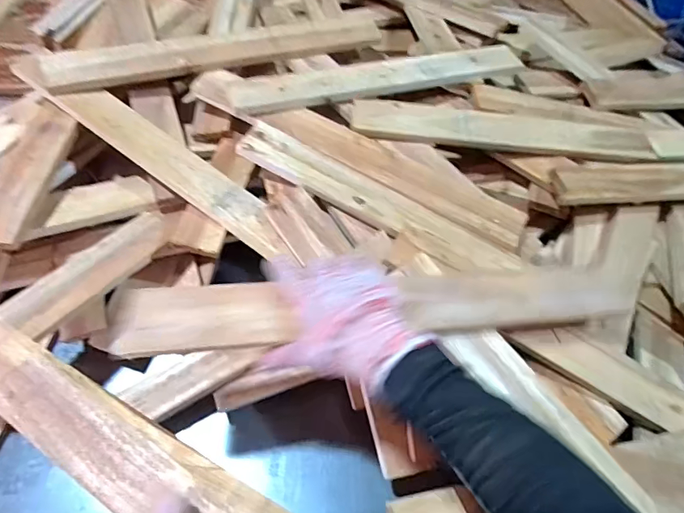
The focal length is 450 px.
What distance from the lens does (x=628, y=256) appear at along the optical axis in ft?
2.245

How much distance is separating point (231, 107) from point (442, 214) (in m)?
0.328

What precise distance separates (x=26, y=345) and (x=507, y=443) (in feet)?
1.504

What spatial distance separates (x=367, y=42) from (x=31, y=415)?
66.2 cm

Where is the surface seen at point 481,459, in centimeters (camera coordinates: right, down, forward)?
(9.3, 13.6, 31.1)

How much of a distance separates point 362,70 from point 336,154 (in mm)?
171

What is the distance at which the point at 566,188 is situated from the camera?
2.177ft

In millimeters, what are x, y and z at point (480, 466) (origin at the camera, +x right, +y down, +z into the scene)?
(92, 141, 310)

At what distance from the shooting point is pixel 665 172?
74.2cm

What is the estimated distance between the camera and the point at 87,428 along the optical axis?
0.405 metres

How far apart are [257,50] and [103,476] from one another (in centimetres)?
59.2

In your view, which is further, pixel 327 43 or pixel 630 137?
pixel 630 137

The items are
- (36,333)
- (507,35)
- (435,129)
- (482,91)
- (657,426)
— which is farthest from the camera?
(507,35)

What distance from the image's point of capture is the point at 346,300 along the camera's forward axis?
1.306ft

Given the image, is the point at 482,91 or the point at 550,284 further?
the point at 482,91

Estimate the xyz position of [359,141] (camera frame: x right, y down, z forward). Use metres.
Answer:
(0.024, -0.165, 0.651)

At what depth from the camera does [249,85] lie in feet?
2.104

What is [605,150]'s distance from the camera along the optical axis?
75.1cm

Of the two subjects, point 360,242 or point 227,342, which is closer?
point 227,342

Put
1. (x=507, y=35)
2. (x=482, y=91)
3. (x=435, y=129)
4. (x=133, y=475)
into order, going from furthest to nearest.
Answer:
(x=507, y=35)
(x=482, y=91)
(x=435, y=129)
(x=133, y=475)

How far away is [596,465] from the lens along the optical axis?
46.4cm

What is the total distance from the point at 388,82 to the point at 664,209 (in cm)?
48.1

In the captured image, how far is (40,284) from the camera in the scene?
52.1 centimetres
